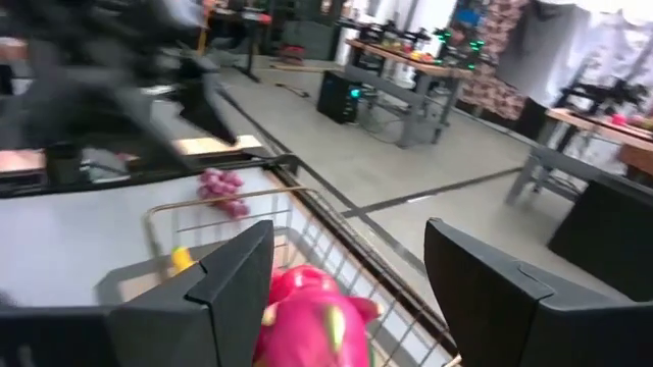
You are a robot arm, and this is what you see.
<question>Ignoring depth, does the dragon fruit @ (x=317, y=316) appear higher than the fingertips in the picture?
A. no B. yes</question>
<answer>A</answer>
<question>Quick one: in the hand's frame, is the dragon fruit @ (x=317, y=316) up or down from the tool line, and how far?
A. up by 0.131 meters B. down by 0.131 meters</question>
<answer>B</answer>
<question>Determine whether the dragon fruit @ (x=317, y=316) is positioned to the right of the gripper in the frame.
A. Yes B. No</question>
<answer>B</answer>
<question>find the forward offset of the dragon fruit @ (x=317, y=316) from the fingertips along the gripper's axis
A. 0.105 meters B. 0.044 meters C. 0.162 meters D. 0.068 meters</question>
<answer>A</answer>
